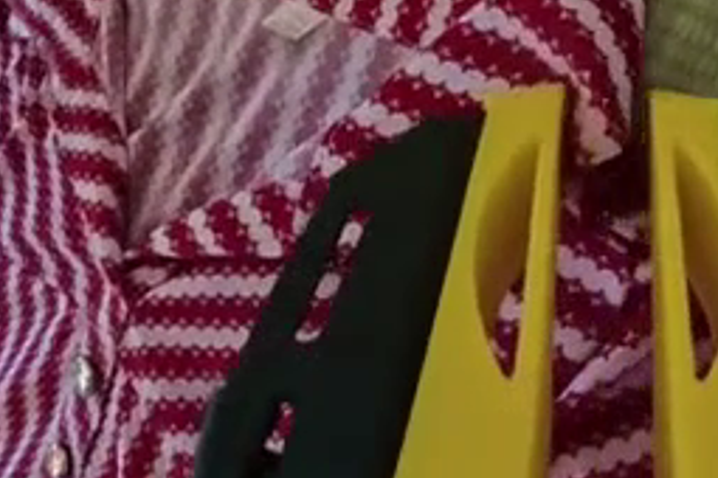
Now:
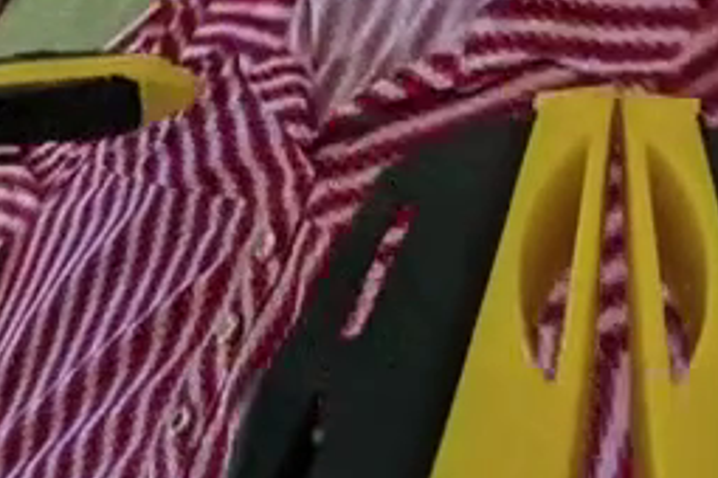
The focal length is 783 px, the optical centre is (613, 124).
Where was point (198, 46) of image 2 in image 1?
[12, 31]
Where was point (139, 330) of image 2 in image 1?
out of view
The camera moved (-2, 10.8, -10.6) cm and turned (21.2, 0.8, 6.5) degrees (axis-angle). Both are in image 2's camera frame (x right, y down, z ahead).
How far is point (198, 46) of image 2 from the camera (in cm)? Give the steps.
In image 1: (12, 31)
Lens distortion: too large to triangulate
Depth ≈ 33.1 cm
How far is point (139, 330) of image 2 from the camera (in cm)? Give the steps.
In image 1: out of view, so can't triangulate
Depth ≈ 25.8 cm
